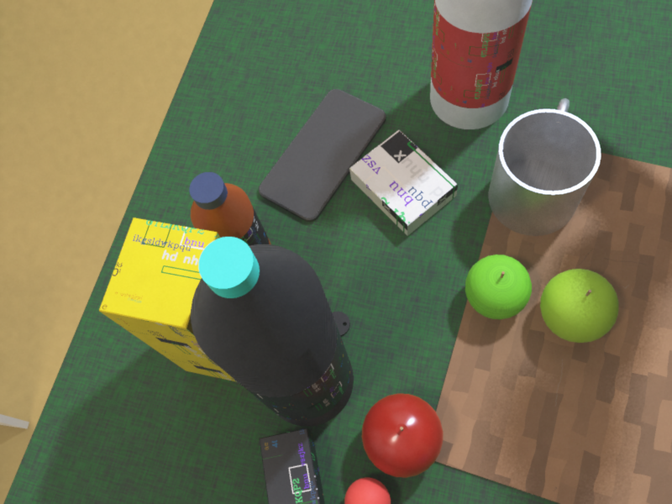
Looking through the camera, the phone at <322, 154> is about 0.726 meters away.
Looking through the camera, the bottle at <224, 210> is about 0.580 meters away.
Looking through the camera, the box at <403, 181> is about 0.682 meters away.
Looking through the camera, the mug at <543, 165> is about 0.694 meters away.
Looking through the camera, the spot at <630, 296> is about 0.636 meters away.
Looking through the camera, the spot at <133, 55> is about 1.716 meters away.
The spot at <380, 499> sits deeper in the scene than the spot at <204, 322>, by 0.158 meters.
